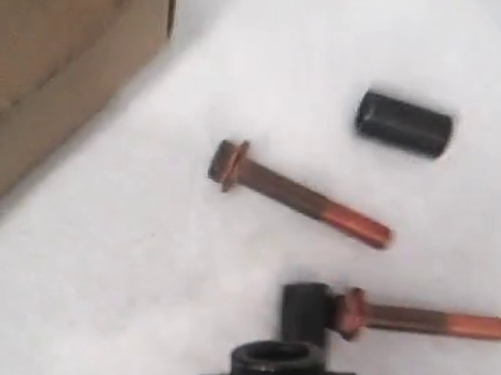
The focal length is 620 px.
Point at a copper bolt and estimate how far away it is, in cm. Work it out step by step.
Location: (232, 169)
Opposite edges: (212, 158), (364, 215)
Apparent span = √((364 - 212)² + (215 - 158)²) = 162 px
Real span ≈ 5.2 cm
Distance from the camera = focal length × real span / apparent span = 620 × 5.2 / 162 = 19.9 cm
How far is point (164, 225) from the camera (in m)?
0.20
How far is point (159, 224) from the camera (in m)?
0.20
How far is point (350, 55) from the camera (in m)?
0.20
